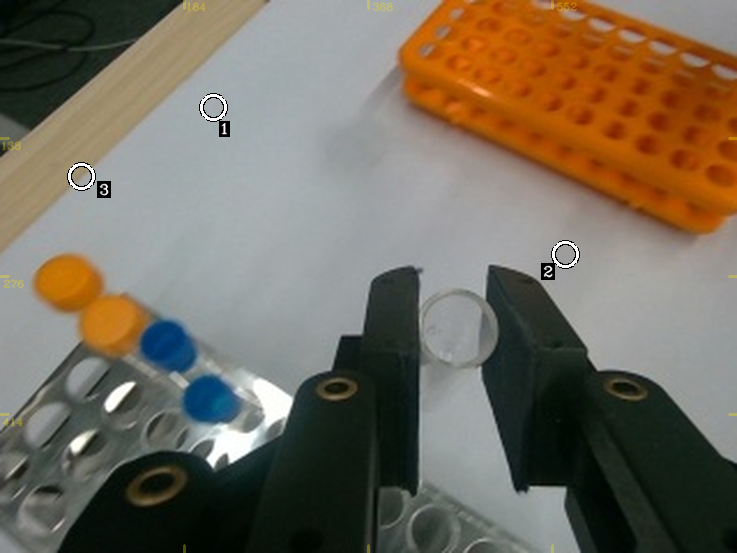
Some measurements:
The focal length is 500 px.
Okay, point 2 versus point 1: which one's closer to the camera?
The nearer one is point 2.
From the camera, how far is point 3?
Looks like 41.0 cm.
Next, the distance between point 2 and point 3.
I'd say 37.1 cm.
